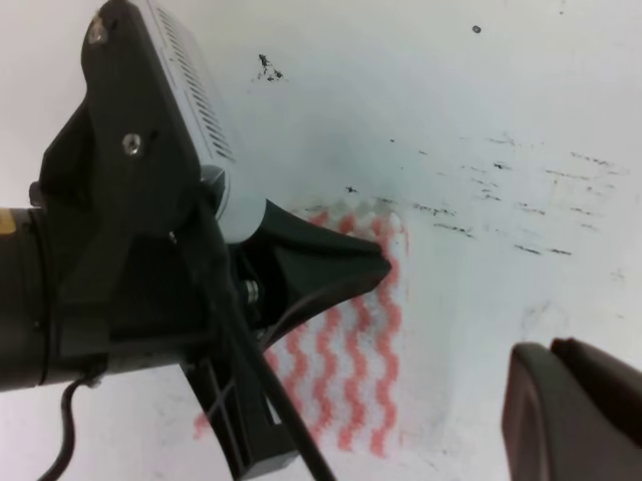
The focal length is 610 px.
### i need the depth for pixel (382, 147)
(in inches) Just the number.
11.3

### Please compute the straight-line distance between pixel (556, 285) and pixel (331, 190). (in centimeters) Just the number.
10.9

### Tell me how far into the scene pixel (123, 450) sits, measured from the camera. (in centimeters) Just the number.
31.1

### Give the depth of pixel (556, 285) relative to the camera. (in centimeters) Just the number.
26.9

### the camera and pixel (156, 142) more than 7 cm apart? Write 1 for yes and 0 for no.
1

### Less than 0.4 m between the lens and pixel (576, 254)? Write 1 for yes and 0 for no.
1

